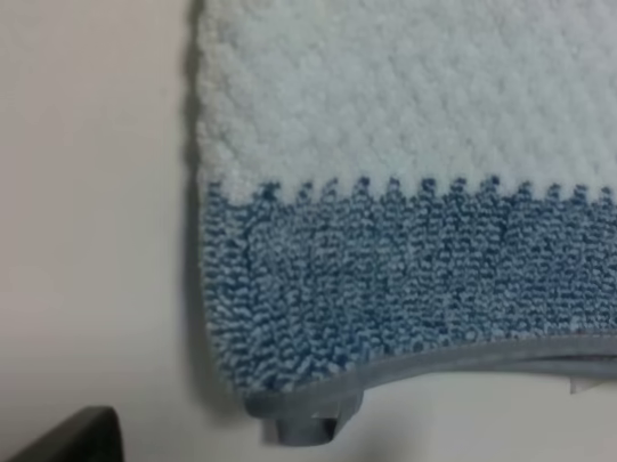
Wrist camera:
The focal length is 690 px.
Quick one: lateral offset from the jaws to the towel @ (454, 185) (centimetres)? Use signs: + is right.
1.8
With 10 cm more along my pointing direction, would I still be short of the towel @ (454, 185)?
No
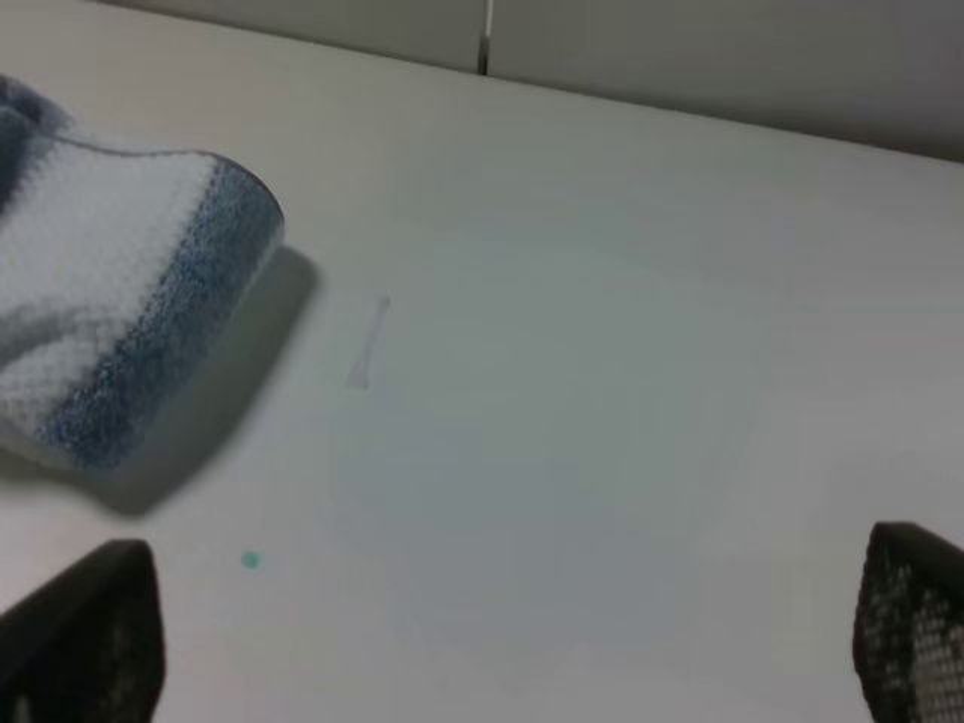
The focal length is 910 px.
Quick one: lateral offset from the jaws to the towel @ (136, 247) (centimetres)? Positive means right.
-16.1
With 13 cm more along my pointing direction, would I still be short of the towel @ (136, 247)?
Yes
